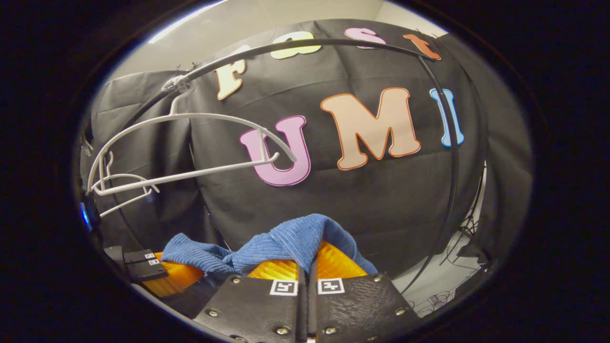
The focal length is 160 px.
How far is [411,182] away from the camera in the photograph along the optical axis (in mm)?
500

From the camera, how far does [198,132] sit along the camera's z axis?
61.4 cm

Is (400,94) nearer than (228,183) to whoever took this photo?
Yes

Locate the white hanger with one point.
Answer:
[190,143]

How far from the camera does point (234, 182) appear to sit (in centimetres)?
61.6

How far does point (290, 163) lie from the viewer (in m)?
0.59

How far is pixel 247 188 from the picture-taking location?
2.007ft

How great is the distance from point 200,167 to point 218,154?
6.16 inches

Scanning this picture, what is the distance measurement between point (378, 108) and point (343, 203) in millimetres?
432

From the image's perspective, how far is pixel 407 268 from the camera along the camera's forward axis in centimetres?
60.7

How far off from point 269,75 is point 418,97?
0.61m

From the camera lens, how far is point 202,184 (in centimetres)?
65.9

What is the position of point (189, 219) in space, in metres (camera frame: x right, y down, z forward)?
(-0.563, 0.242, 0.543)

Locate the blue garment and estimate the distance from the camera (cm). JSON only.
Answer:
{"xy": [290, 240], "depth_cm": 10.5}

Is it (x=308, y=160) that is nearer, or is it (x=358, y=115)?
(x=358, y=115)

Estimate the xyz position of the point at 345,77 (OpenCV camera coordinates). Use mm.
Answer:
(146, -417, 452)

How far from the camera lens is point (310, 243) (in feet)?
0.35

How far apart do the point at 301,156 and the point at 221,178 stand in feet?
1.29
